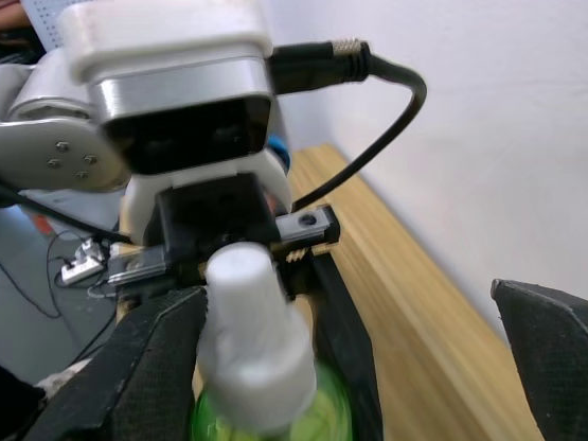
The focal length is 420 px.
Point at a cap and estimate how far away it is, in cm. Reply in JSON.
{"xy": [250, 318], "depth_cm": 8.8}
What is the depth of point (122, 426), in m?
0.061
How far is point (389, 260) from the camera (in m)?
0.403
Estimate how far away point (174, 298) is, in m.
0.090
